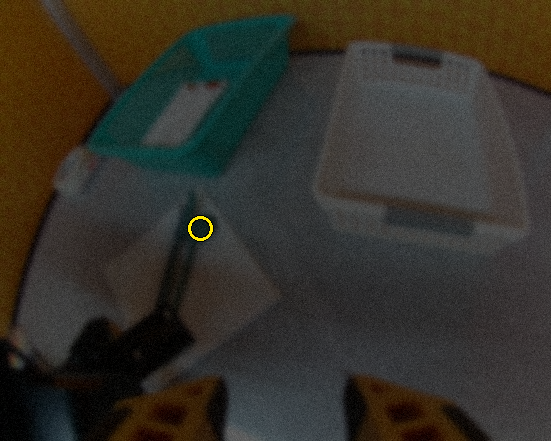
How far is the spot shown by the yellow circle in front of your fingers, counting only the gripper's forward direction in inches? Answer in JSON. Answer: {"result_in": 10.4}
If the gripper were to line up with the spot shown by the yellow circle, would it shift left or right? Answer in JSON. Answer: {"result": "left"}
